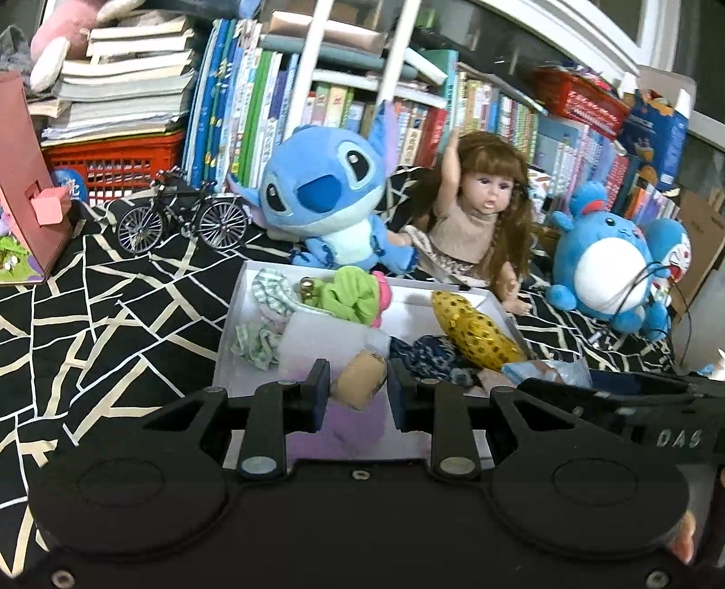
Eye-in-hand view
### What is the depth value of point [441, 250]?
That's 46.9cm.

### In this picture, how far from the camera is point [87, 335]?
About 23.4cm.

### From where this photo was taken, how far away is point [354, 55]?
Its depth is about 38.2cm.

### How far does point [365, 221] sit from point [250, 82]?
Roughly 23.9cm in a straight line.

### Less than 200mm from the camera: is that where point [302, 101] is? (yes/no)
no

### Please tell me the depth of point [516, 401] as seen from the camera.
Roughly 8.3cm.

